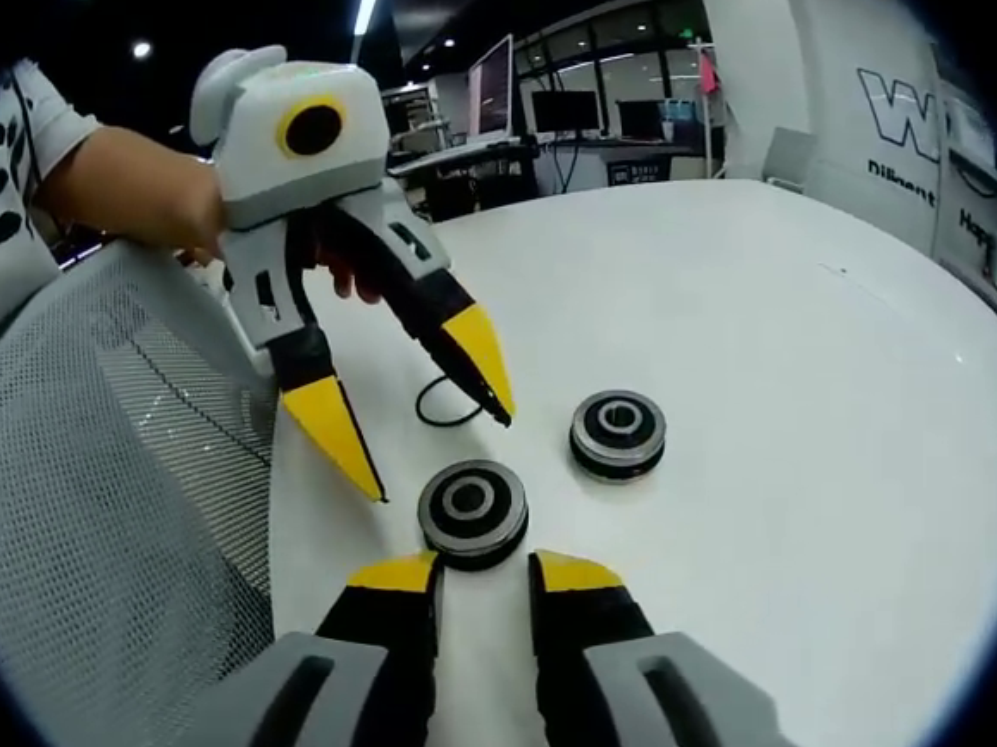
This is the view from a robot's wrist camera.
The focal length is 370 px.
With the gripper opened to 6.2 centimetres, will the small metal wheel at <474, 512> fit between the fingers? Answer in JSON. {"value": true}
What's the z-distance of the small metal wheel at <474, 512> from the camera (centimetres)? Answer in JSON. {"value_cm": 12.8}
